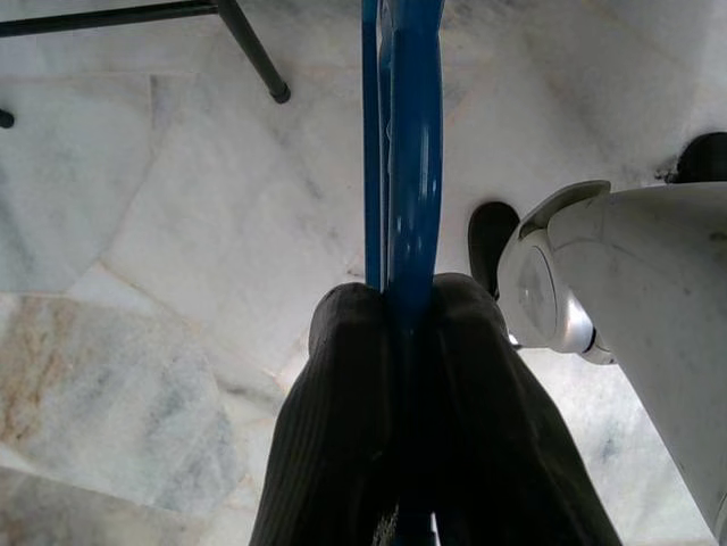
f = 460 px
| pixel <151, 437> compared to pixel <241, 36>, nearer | Pixel <241, 36> |
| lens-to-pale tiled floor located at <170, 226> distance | 662 mm |
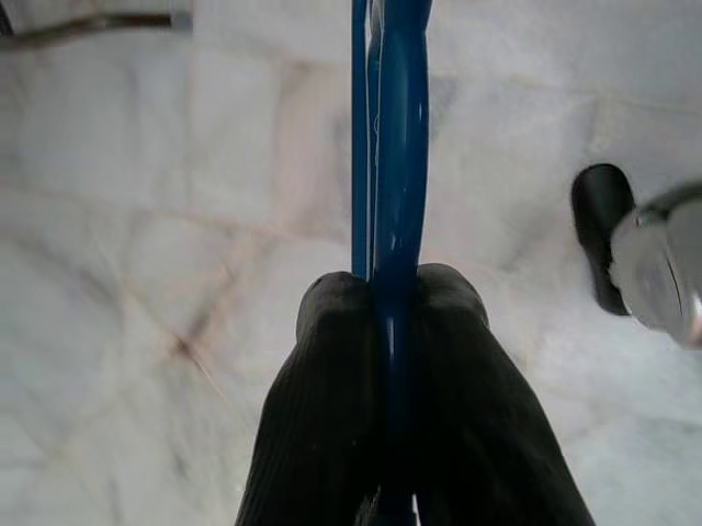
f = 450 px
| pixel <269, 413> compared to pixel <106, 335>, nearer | Pixel <269, 413> |
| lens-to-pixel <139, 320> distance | 781 mm |
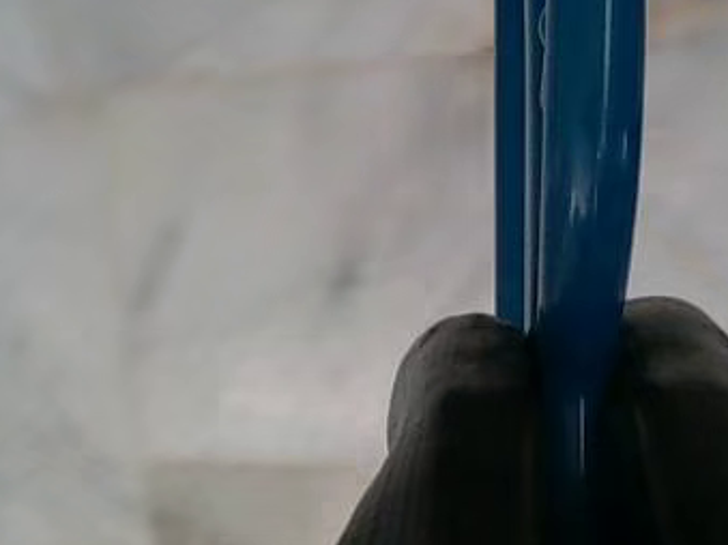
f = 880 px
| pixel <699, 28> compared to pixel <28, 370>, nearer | Pixel <699, 28> |
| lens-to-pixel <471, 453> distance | 67 mm |
